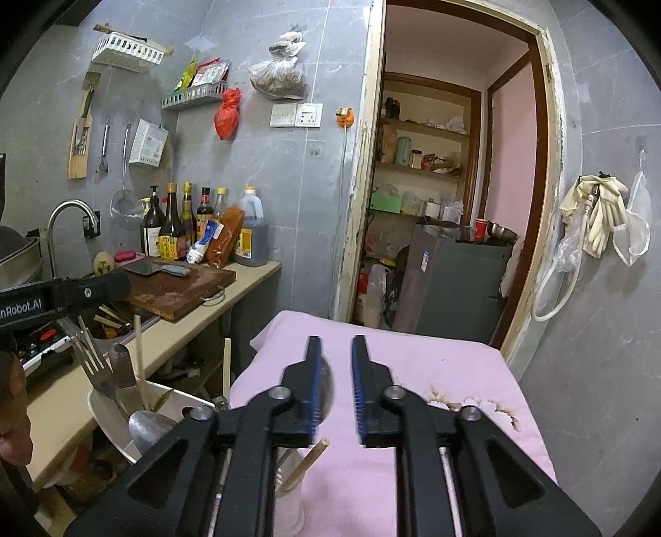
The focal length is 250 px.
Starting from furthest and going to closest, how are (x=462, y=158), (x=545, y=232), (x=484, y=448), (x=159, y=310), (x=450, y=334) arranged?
(x=462, y=158), (x=450, y=334), (x=545, y=232), (x=159, y=310), (x=484, y=448)

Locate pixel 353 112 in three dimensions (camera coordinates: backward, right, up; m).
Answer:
(-0.667, 0.067, 0.518)

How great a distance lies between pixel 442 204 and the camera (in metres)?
1.863

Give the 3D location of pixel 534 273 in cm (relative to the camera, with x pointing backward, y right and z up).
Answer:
(-71.5, 74.6, 1.9)

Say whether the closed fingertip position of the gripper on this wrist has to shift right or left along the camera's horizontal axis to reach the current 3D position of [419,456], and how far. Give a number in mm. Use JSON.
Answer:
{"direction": "right", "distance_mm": 21}

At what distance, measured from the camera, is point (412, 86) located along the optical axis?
156.5 cm

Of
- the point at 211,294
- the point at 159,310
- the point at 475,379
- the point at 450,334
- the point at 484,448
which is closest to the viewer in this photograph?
the point at 484,448

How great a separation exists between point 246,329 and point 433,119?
6.823 ft

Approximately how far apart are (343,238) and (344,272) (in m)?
0.113

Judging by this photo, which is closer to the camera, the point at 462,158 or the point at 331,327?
the point at 331,327

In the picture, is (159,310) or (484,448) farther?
(159,310)

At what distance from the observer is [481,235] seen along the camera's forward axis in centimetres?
116.1

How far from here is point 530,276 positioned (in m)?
0.740

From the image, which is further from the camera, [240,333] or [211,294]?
[240,333]

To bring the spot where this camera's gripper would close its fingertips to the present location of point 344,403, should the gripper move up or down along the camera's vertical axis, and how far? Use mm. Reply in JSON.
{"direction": "down", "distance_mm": 138}

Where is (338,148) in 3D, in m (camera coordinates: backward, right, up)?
(-0.713, 0.019, 0.405)

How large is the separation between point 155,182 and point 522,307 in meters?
1.471

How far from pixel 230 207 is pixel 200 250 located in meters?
0.201

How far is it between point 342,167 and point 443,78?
5.646 feet

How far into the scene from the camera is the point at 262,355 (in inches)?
15.65

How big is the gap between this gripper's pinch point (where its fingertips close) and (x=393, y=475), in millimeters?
216

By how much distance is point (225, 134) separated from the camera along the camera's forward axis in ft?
2.276

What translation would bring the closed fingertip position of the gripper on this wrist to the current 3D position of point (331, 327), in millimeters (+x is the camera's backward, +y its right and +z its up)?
(-362, -3, -59)

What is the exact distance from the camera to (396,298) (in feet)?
5.844

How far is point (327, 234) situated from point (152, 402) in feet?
2.335

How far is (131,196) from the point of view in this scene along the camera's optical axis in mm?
648

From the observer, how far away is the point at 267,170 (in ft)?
2.517
